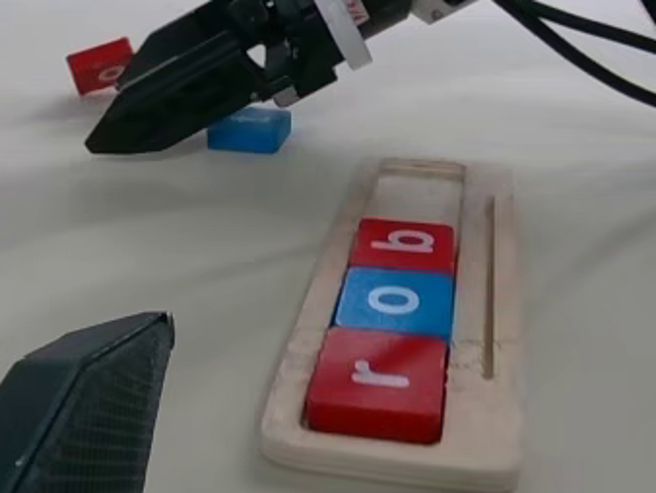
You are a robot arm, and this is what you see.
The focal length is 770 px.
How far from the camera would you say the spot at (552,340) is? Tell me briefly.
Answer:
It's roughly 204mm from the lens.
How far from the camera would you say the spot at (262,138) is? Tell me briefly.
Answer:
It's roughly 304mm from the lens.
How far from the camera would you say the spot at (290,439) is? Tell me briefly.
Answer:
It's roughly 160mm from the lens.
